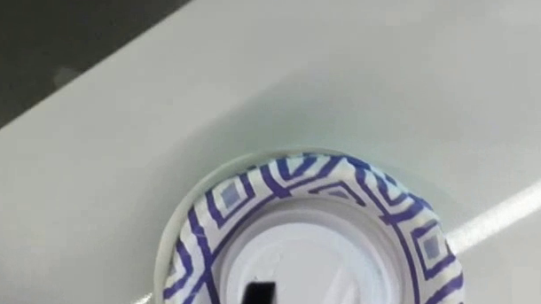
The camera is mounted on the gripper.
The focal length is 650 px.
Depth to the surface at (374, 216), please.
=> 12.9 inches
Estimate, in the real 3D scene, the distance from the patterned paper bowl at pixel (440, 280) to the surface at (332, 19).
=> 6.3 inches
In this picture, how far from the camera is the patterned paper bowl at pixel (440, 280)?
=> 12.5 inches
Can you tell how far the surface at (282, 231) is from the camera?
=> 12.8 inches
